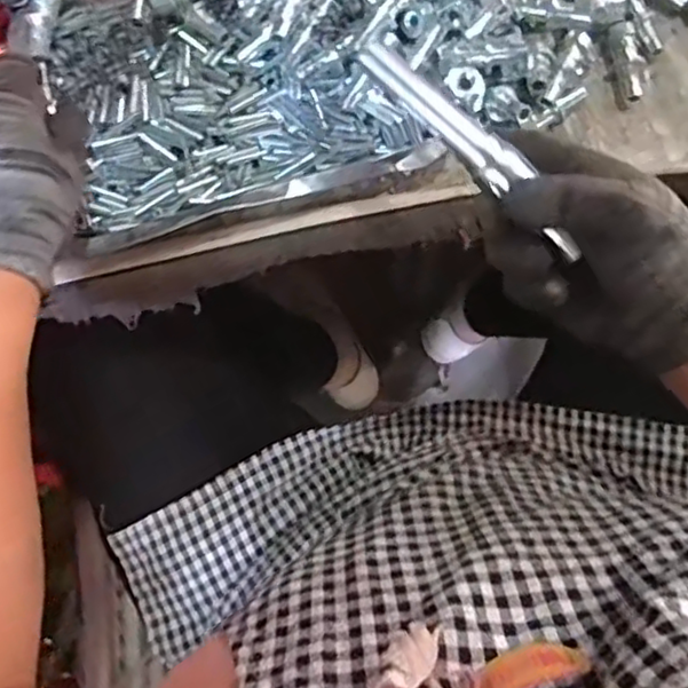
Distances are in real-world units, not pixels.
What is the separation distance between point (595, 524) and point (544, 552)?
0.036 metres

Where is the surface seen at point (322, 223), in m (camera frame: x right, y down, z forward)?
(-0.013, -0.079, 0.448)

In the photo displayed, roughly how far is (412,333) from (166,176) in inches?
23.97

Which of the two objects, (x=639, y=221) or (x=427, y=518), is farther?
(x=427, y=518)

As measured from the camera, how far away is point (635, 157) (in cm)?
44.8

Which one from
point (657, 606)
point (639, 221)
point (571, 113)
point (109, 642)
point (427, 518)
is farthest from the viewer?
point (109, 642)

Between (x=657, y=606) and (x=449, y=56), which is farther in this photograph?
(x=449, y=56)

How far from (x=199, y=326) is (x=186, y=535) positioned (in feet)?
0.552

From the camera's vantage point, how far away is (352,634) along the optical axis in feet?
0.880

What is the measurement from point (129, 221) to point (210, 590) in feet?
0.903

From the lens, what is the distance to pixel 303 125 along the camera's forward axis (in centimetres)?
43.9

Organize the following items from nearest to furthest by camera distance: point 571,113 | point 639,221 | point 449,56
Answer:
point 639,221
point 449,56
point 571,113

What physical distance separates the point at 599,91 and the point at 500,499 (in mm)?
275

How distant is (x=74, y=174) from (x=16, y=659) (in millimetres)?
230

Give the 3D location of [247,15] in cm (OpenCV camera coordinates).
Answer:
(-6.0, -20.7, 42.5)

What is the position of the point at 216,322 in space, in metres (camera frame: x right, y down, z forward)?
(-0.112, -0.026, 0.648)

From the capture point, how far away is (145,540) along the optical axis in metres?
0.558

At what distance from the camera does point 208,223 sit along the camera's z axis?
43.9 cm

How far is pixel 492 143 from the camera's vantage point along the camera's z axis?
12.76 inches

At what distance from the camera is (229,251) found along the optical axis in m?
0.454

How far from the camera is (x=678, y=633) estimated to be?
0.699ft

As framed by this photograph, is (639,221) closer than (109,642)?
Yes

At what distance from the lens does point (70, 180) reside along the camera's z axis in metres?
0.369
